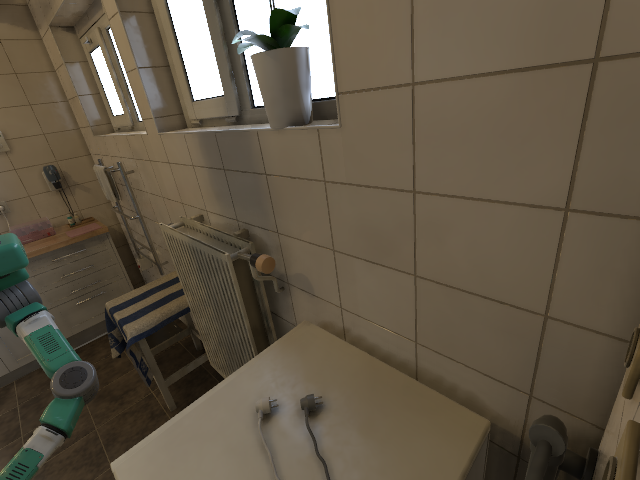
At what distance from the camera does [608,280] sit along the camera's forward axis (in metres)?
0.486

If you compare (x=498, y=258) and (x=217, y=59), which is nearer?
(x=498, y=258)

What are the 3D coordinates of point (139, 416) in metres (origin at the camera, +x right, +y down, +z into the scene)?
(-1.032, 1.009, 1.852)

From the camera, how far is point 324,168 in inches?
32.10

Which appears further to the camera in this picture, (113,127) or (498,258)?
(113,127)

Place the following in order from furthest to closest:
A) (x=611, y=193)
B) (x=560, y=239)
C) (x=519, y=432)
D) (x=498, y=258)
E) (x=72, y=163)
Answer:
1. (x=72, y=163)
2. (x=519, y=432)
3. (x=498, y=258)
4. (x=560, y=239)
5. (x=611, y=193)

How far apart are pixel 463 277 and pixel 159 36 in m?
1.557

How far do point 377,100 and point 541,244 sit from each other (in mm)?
392

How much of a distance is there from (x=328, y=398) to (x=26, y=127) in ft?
9.404

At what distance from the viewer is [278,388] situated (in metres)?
0.832

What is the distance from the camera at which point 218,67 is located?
1.164 metres

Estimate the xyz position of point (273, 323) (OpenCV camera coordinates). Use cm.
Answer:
(-20.0, 36.0, 139.5)

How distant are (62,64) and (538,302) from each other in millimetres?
2939

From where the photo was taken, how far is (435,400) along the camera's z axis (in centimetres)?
74.3

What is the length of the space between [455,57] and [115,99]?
7.501 ft

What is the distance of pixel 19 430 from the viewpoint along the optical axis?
1875 mm

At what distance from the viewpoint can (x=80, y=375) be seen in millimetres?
877

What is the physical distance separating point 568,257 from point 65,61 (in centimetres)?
288.1

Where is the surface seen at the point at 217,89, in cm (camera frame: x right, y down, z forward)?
(-39.3, -57.7, 124.3)

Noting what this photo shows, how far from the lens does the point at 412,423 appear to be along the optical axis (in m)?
0.701

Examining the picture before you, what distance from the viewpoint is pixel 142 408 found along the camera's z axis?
190.0 centimetres

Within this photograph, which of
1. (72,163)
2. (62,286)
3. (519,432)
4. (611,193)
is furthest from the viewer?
(72,163)

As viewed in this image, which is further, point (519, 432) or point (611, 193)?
point (519, 432)
